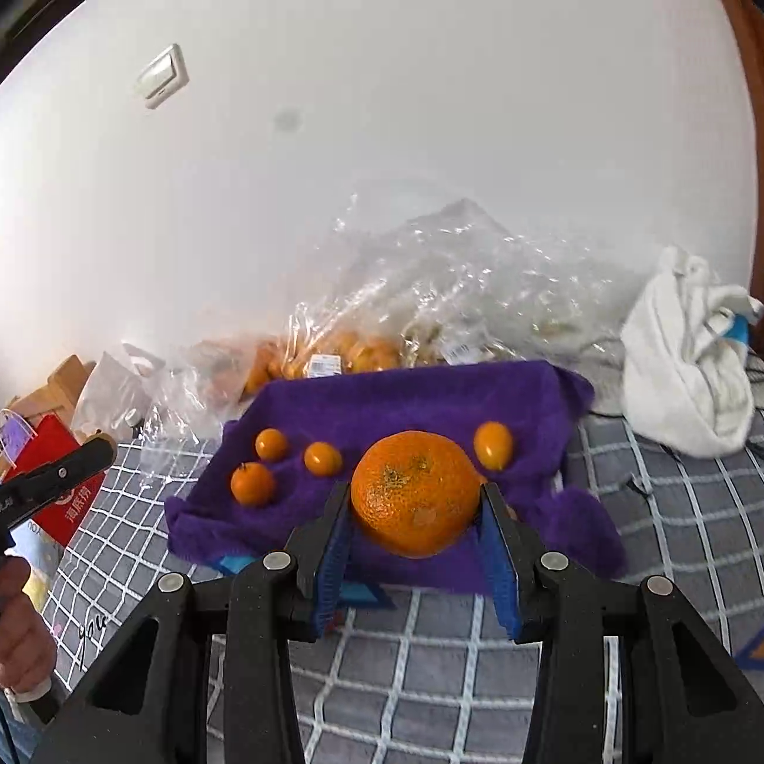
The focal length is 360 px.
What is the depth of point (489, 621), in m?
0.193
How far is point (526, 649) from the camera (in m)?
0.170
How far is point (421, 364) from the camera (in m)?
0.394
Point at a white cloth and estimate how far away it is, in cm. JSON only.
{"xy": [687, 388], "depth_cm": 22.1}
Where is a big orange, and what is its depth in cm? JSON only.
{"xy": [416, 483], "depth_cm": 10.3}
